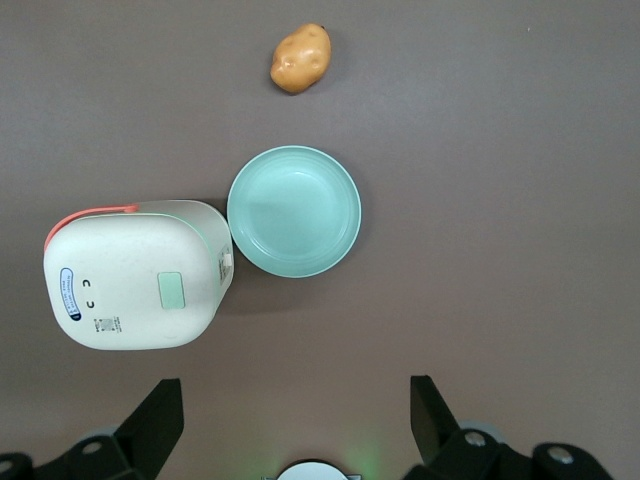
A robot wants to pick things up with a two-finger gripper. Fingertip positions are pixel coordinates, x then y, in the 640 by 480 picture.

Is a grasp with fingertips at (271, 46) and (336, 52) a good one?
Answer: Yes

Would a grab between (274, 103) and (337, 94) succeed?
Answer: No

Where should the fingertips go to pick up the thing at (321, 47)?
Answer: [[283, 32], [320, 89]]

